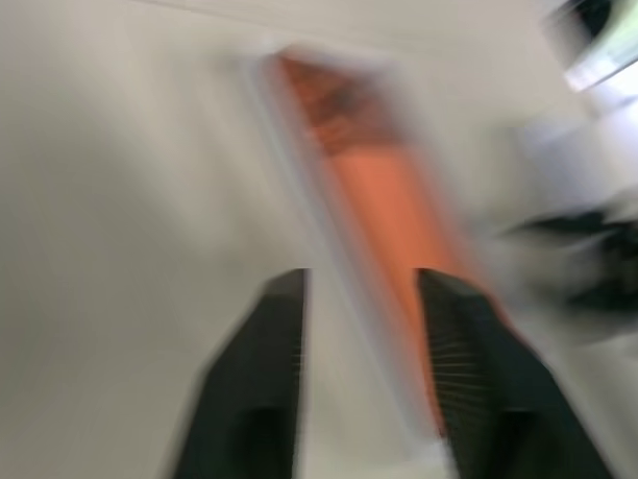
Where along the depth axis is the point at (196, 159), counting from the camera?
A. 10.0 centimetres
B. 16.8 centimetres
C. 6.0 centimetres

B

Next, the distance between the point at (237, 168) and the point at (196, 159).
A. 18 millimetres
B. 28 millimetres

A

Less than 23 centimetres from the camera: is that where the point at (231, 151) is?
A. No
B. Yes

B

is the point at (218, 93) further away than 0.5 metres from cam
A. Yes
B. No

B

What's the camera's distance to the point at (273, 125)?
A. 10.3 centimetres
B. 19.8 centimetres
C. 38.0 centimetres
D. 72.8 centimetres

B

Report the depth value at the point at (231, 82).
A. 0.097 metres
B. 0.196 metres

B

